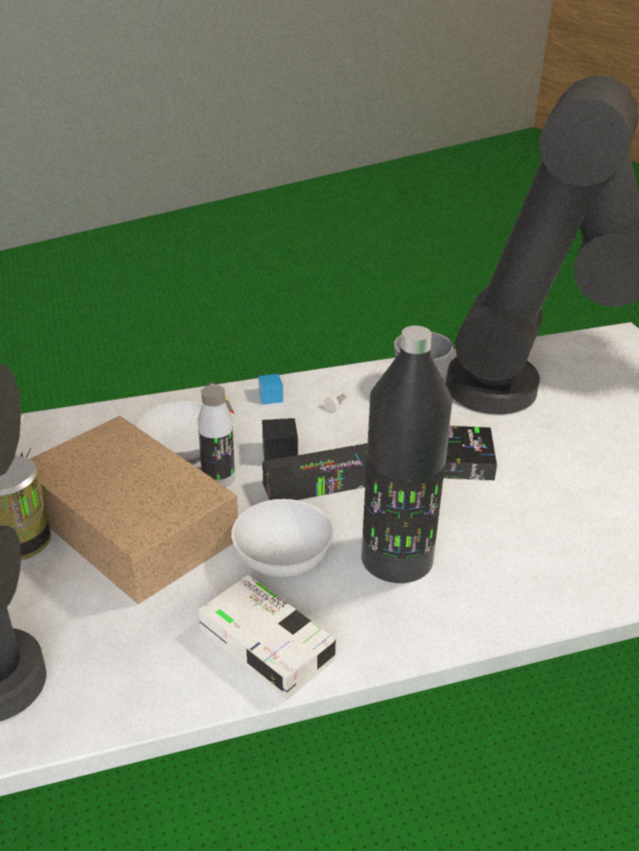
> Quick check: how far is the box at (315,473) from the spot at (66,418), in cm? Leave out the unit.
41
> In the actual world, the cube at (270,389) is how far from the bolt at (334,402), in cm? Leave out the unit.
10
> which of the box at (315,473) and the cube at (270,389) does the camera see from farther away
cube
> What's the additional depth of the spot at (354,422) compared with the spot at (25,523), in cm? Leave out the unit.
28
> What's the distance from my viewpoint to the spot at (496,627), in cm? Leave out the unit.
100
